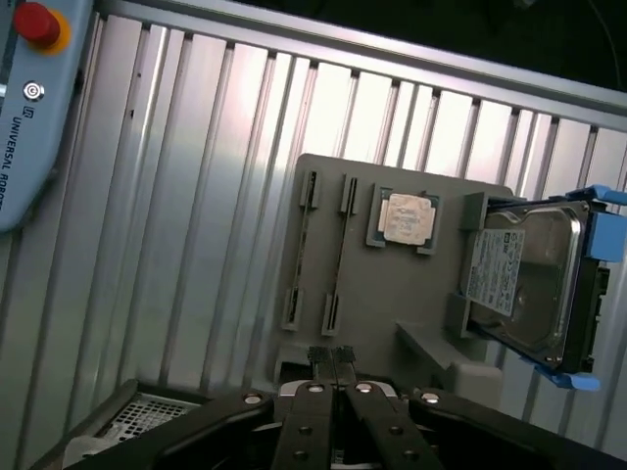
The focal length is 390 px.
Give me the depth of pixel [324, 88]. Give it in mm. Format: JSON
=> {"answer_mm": 363}
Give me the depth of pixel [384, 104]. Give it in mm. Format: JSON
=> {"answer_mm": 366}
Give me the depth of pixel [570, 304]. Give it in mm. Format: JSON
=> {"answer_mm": 220}
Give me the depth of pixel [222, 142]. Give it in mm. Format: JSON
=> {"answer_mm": 361}
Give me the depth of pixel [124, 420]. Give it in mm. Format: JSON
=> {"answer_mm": 313}
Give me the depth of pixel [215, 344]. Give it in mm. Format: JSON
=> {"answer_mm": 366}
